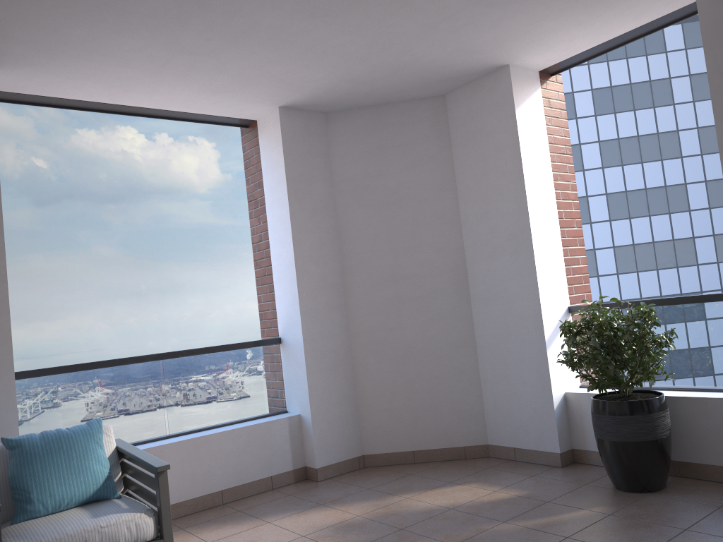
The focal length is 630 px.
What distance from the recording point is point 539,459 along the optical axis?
4.51 m

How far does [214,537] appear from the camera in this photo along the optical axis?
147 inches

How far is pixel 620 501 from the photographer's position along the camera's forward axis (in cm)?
356

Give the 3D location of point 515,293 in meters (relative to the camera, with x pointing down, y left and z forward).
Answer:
(0.16, -1.13, 4.61)

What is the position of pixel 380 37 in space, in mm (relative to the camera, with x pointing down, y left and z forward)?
(-1441, -115, 3855)

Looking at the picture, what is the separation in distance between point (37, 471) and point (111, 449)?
1.50 ft

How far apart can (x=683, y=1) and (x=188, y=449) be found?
4.29 metres

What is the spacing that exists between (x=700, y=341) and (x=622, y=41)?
2106 millimetres

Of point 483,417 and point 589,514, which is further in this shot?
point 483,417

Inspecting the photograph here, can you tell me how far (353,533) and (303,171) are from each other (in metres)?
2.72

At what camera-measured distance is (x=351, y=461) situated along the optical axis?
4.92m

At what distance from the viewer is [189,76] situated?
163 inches

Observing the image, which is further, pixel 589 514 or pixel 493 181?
pixel 493 181

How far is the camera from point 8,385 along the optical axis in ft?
11.6

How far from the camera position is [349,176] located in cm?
513

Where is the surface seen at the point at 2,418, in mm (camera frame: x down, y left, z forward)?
(830, 2014, 3512)

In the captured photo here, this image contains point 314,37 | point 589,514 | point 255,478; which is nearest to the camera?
point 589,514

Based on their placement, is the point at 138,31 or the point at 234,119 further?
the point at 234,119

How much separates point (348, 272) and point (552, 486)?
7.21 ft

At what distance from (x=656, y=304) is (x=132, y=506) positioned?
3.37 m

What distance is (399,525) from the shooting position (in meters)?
3.57

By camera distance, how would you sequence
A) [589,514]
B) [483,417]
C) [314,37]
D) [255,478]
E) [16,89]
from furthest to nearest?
1. [483,417]
2. [255,478]
3. [16,89]
4. [314,37]
5. [589,514]

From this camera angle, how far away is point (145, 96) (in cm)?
439
